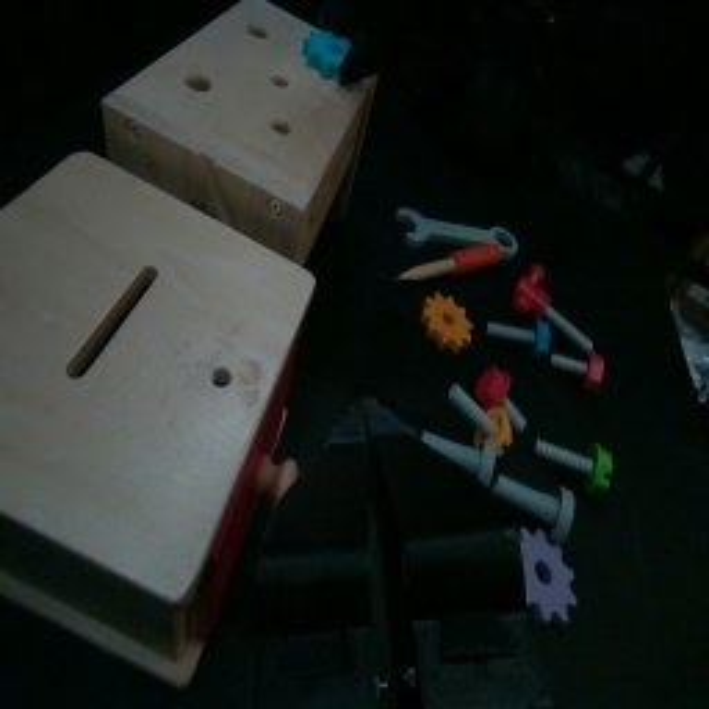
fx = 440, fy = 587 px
At what distance from the camera does the blue gear at (322, 48) appear? Round it.
The blue gear at (322, 48) sits 32 cm from the camera.
what is distance between the blue gear at (322, 48) and point (308, 56)
Round it.
A straight line from the blue gear at (322, 48) to point (308, 56) would be 1 cm long.
What is the Euclidean distance between point (234, 380) and point (245, 574)? Round it.
distance from point (234, 380) to point (245, 574) is roughly 9 cm
depth from camera for point (54, 483)
Round it.
Point (54, 483) appears at a camera distance of 15 cm.
For point (128, 654) and point (541, 314), whose distance to the camera is larger?
Depth comparison of point (128, 654) and point (541, 314): the farther is point (541, 314).
Find how much deeper point (308, 56) is than point (103, 668) in this image. Round it.
From the viewpoint, point (308, 56) is farther than point (103, 668) by approximately 13 cm.
Depth reading at point (245, 574)? Round it.
The camera sees point (245, 574) at a depth of 23 cm.
From where this photo was taken, how far away is point (234, 380)? Round it.
In camera coordinates, point (234, 380) has a depth of 19 cm.
